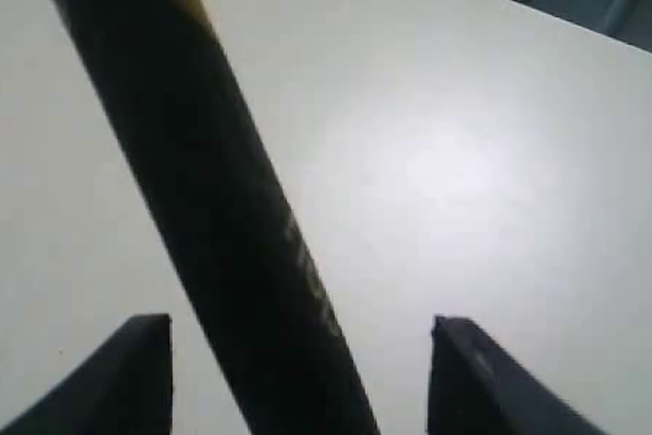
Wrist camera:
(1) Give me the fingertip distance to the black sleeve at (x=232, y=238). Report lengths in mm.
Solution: Around 42 millimetres
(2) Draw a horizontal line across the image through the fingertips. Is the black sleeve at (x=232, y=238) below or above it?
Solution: Above
